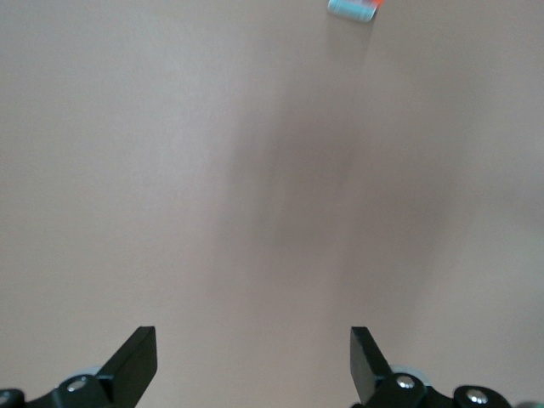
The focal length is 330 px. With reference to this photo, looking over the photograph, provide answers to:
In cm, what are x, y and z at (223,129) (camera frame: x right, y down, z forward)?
(-5.7, -8.7, 36.8)

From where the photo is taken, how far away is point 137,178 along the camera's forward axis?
1.206 ft

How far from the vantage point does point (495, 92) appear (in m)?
0.399

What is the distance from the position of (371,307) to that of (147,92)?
0.384 m

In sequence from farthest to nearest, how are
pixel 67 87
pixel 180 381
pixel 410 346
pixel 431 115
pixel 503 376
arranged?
1. pixel 503 376
2. pixel 410 346
3. pixel 180 381
4. pixel 431 115
5. pixel 67 87

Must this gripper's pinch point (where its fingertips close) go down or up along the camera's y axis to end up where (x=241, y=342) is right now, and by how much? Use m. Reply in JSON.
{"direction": "down", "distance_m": 0.116}

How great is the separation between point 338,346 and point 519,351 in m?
0.290

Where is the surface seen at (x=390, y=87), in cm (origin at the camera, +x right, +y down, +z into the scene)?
(13.5, -13.9, 38.2)

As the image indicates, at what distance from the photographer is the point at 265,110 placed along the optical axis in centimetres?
36.9

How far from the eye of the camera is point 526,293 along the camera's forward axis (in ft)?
1.564

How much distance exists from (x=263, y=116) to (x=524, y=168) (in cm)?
35.0

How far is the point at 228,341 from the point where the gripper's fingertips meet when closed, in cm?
29.3

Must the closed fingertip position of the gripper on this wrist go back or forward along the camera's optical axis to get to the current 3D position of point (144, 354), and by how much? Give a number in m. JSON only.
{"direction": "back", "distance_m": 0.027}

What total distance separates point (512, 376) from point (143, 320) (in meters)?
0.555

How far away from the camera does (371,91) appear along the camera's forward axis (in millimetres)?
379

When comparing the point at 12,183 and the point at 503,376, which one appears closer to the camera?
the point at 12,183

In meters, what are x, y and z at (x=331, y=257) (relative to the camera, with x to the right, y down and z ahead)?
(0.072, 0.063, 0.422)

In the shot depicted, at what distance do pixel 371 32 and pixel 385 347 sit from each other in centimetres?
40.9

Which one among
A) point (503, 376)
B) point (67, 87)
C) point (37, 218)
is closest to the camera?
point (67, 87)

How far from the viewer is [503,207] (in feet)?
1.440

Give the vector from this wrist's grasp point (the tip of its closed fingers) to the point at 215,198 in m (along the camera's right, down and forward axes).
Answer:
(-0.059, -0.073, 0.220)

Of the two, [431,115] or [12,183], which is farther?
[431,115]

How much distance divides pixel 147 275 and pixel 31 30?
0.280 metres

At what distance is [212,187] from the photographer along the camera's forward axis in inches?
15.01

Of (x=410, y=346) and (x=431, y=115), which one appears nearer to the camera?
(x=431, y=115)

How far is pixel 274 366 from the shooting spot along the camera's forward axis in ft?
1.472

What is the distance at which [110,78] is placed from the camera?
1.119 ft
